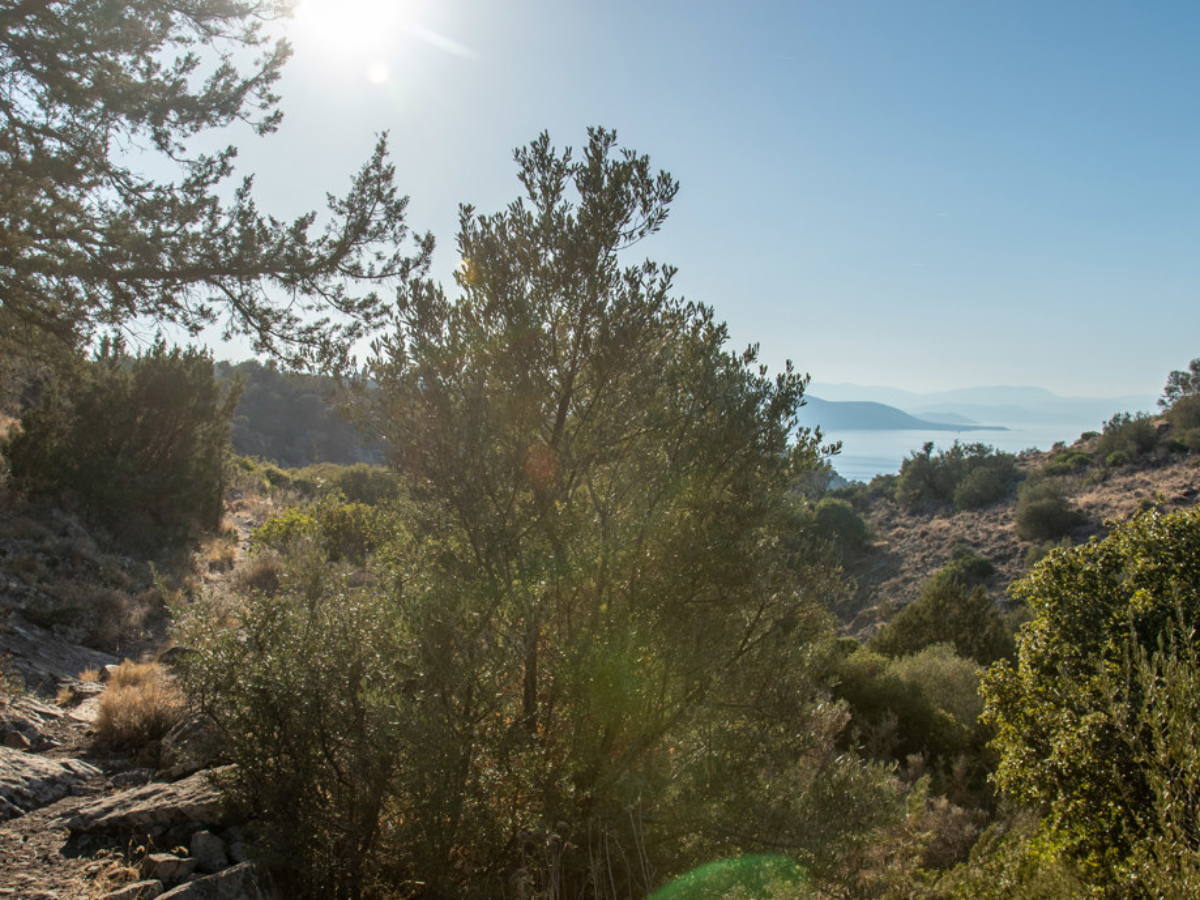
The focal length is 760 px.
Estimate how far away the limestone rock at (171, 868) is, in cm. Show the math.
Edges: (139, 864), (190, 875)
Physical span ≈ 30.0 cm
Span in the image = √((190 - 139)² + (875 - 864)²) = 52 px
Distance from the camera = focal length × physical span / span in the image = 760 × 30.0 / 52 = 438.5 cm
